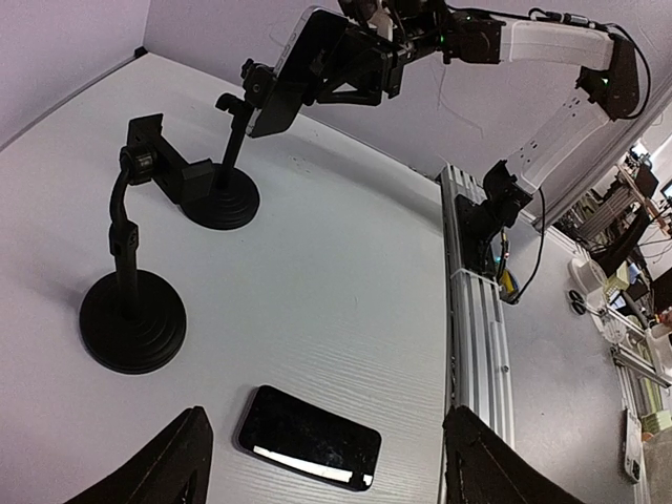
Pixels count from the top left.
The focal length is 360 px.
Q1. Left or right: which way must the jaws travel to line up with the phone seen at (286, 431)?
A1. left

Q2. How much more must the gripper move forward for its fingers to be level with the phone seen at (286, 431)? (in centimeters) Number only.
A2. 14.6

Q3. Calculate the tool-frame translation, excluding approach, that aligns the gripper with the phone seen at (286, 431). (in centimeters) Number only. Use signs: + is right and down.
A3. -3.9, 20.9

